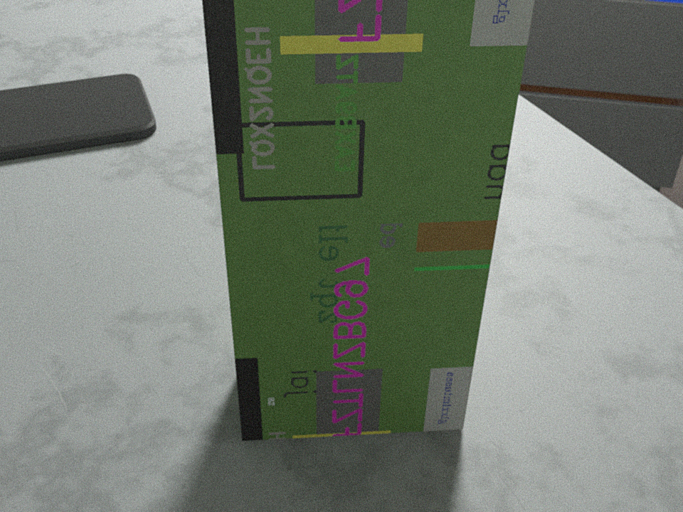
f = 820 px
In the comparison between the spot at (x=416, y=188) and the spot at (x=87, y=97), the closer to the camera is the spot at (x=416, y=188).
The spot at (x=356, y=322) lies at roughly 10.7 in from the camera.
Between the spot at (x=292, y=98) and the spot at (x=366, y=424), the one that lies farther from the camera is the spot at (x=366, y=424).
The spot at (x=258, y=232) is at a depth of 9.6 in.
